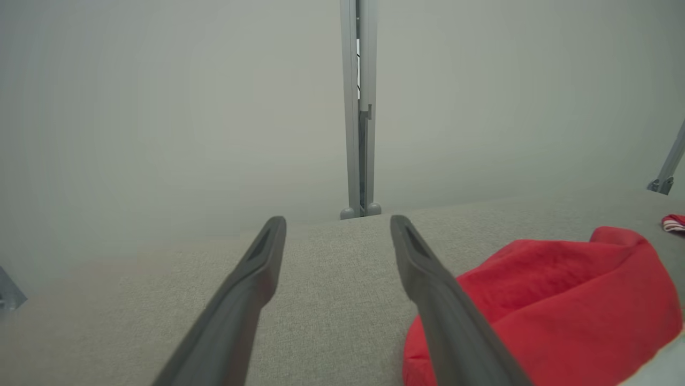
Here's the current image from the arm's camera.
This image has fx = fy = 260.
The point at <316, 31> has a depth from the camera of 53.0 cm.
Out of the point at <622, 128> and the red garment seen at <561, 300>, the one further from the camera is the point at <622, 128>.
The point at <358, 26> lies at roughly 55.4 cm from the camera.
